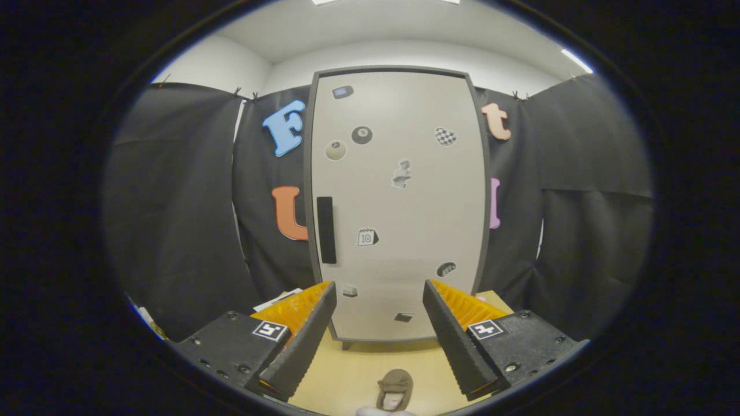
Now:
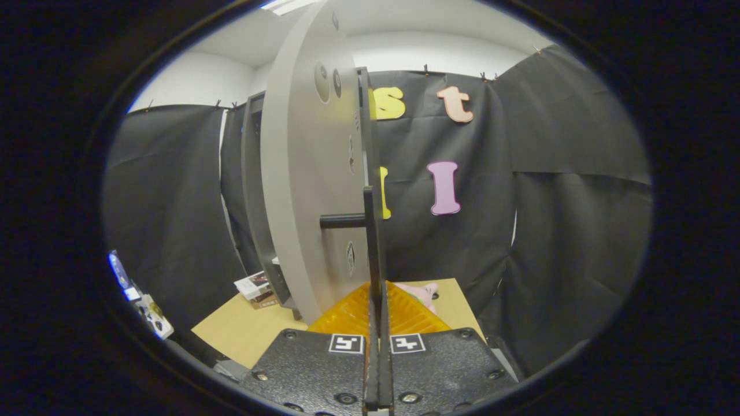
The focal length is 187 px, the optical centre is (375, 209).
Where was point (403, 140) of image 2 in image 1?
hidden
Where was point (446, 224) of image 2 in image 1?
hidden
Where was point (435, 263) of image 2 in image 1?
hidden
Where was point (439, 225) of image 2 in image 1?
hidden
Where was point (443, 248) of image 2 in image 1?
hidden
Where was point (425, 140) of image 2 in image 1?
hidden
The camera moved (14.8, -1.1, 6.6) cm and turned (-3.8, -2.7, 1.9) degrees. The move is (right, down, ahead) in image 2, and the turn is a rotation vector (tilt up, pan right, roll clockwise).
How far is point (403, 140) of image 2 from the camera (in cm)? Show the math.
Match in image 1: hidden, so can't triangulate
Depth ≈ 90.7 cm
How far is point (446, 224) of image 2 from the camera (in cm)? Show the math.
Match in image 1: hidden, so can't triangulate
Depth ≈ 95.8 cm
